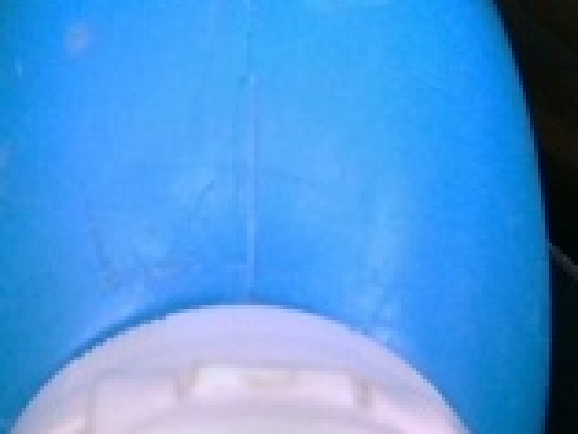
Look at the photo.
Q1. please estimate depth for the surface at column 325, row 5
No need to be exact.
A1. I'd estimate 3 in.

Q2. Judging from the image, how far is the surface at column 75, row 270 from the surface at column 325, row 5? No need to be exact.
A2. It comes to 1 in.

Q3. From where this photo was taken, how far away is the surface at column 454, row 365? No need to be exact.
A3. The camera is 3 in from the surface at column 454, row 365.

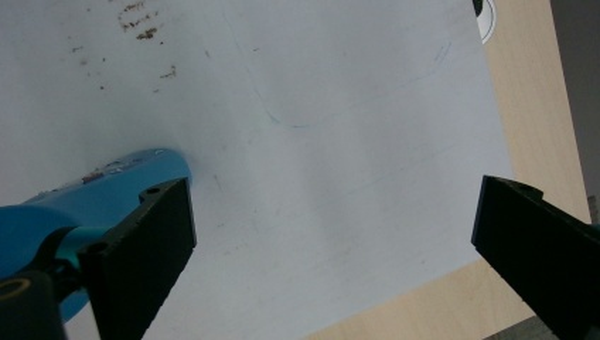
Q4. please estimate depth for the surface at column 559, row 169
No need to be exact.
A4. I'd estimate 13 in.

Q5. Judging from the image, how far is the surface at column 508, row 298 from the surface at column 559, row 169? No need to be exact.
A5. It comes to 6 in.

Q6. From where this photo was taken, how far away is the surface at column 586, row 162? No need to be exact.
A6. The camera is 16 in from the surface at column 586, row 162.

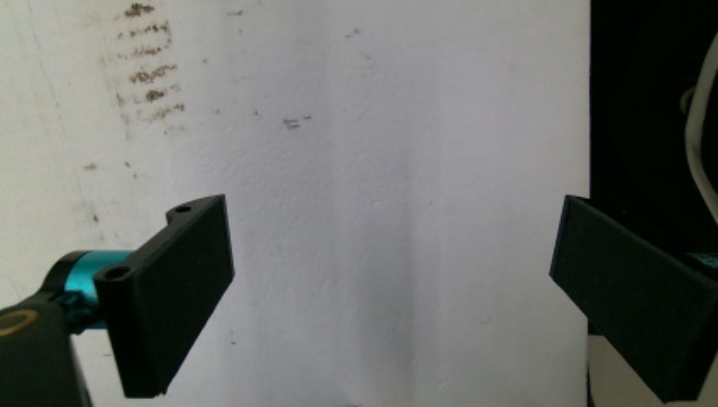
Q7. please estimate depth for the surface at column 292, row 316
No need to be exact.
A7. I'd estimate 9 in.

Q8. Judging from the image, how far is the surface at column 495, row 323 from the surface at column 124, row 24? No need to be exact.
A8. It comes to 11 in.

Q9. From where this photo was taken, how far away is the surface at column 495, row 323? No need to be exact.
A9. The camera is 9 in from the surface at column 495, row 323.

